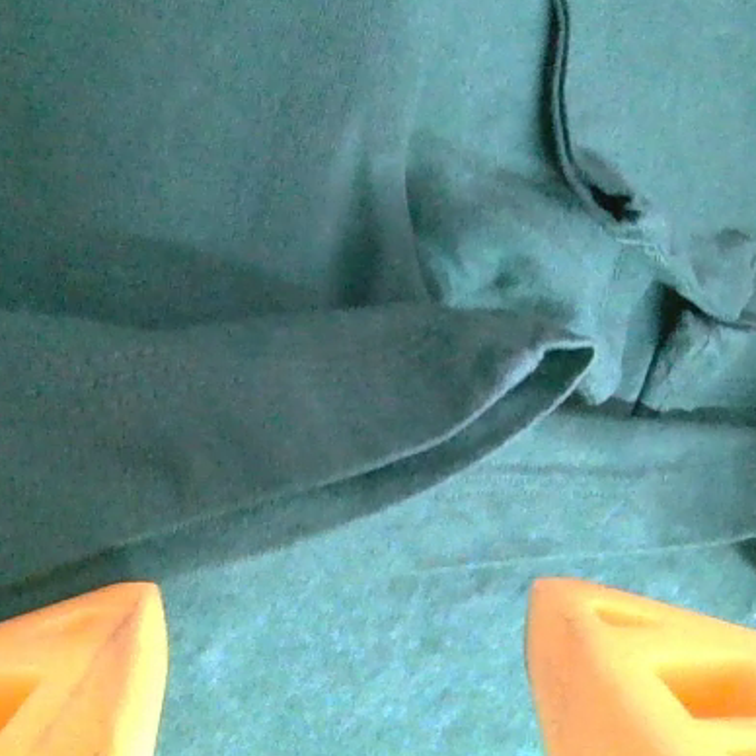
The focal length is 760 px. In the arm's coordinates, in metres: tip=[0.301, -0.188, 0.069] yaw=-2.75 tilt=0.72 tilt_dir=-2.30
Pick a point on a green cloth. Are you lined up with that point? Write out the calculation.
Green cloth: at (361, 252)
Where the gripper would land if lowered vertically: (225, 536)
Offset right in the picture ~ 0.041 m
Offset up in the picture ~ 0.041 m
Picture right, in the arm's axes = (cos(yaw), sin(yaw)) = (cos(-2.75), sin(-2.75)) = (-0.924, -0.382)
Picture up, in the arm's axes = (-sin(yaw), cos(yaw)) = (0.382, -0.924)
Move = offset right * picture right + offset up * picture up = 0.041 * (-0.924, -0.382) + 0.041 * (0.382, -0.924) = (-0.022, -0.054) m
Target = tip + move = (0.301, -0.188) + (-0.022, -0.054) = (0.279, -0.242) m
Distance to move = sqrt((-0.022)**2 + (-0.054)**2) = 0.058 m
Lined up (within 0.02 m)? 0.058 >= 0.02, so no
